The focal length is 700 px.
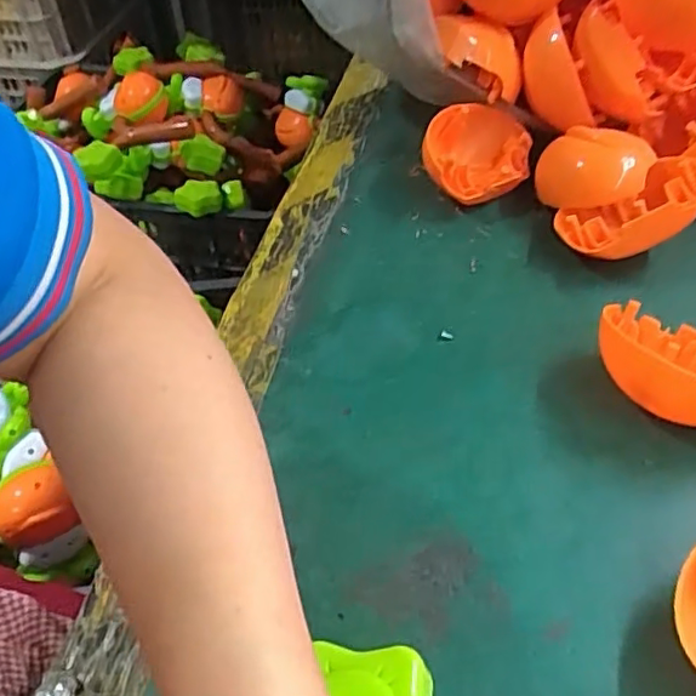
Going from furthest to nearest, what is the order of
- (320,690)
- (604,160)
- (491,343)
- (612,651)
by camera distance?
1. (604,160)
2. (491,343)
3. (612,651)
4. (320,690)

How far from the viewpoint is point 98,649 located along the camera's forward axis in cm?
31.3

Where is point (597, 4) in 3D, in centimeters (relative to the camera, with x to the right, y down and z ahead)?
(17.8, -24.5, 50.2)

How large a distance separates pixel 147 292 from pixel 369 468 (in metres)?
0.17

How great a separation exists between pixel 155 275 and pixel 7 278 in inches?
2.22

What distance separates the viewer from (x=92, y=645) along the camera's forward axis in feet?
1.03

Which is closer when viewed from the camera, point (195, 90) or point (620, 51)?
point (620, 51)

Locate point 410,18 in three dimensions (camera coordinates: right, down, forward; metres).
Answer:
(0.047, -0.247, 0.529)

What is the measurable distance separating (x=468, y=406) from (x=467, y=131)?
0.816 ft

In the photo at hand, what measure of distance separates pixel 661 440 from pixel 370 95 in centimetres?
43.0

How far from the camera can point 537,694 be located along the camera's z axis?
292mm

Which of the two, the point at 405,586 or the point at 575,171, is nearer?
the point at 405,586

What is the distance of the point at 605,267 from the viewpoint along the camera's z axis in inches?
18.38

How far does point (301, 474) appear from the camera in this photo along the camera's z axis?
0.37 meters

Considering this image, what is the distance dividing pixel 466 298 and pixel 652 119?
211 millimetres

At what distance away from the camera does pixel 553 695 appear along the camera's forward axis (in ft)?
0.95

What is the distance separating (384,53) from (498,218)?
17.0 centimetres

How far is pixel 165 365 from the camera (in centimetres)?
22.9

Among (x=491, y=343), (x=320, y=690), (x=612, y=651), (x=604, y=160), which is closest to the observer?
(x=320, y=690)

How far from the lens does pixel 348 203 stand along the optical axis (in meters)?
0.54

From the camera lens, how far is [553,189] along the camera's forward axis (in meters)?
0.50

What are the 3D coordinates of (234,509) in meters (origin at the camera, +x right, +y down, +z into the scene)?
(-0.035, 0.051, 0.220)

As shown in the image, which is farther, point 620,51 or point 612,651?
point 620,51
